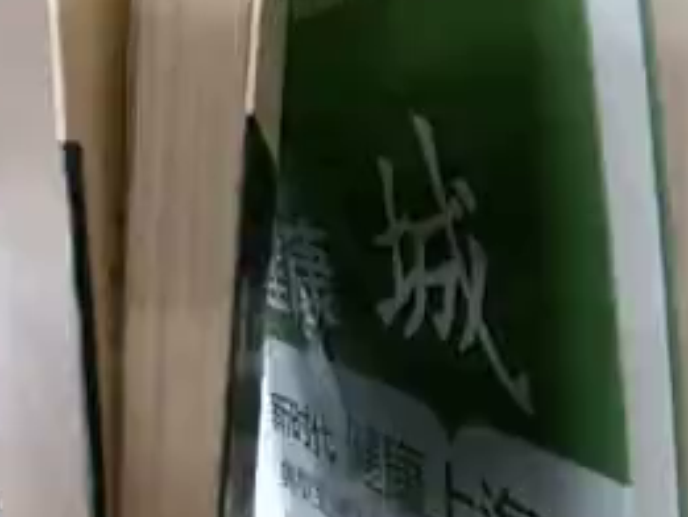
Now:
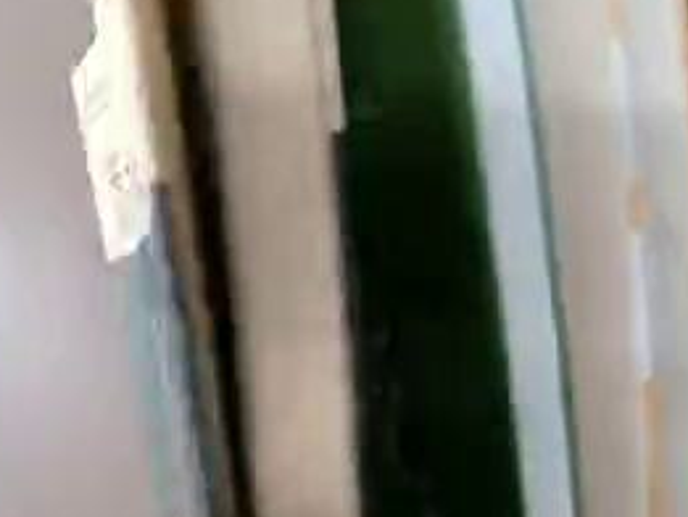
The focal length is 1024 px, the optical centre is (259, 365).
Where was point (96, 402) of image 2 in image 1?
hidden
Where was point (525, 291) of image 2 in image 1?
[633, 132]
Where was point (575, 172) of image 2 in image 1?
out of view
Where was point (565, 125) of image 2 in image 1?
out of view
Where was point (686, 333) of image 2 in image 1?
out of view
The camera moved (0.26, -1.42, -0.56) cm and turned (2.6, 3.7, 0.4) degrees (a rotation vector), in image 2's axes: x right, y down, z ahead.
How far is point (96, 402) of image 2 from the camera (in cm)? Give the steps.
Match in image 1: hidden, so can't triangulate
Estimated depth ≈ 52.7 cm
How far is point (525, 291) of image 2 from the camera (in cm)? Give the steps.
Match in image 1: (633, 132)
Lens distortion: small
Corrected for the turn = (633, 132) rotated by (-2.6, -3.7, -0.4) degrees = (555, 182)
Disparity in y = 182 − 291 = -109 px
Pixels from centre = 182 − 365 = -183 px
Depth = (focal length × move down − pixels from centre × move ahead) / disparity = (1024 × (-1.42) − (-183) × (-0.56)) / (-109) = (-1454.08 − 102.48) / (-109) = -1556.56 / (-109) = 14.3 cm
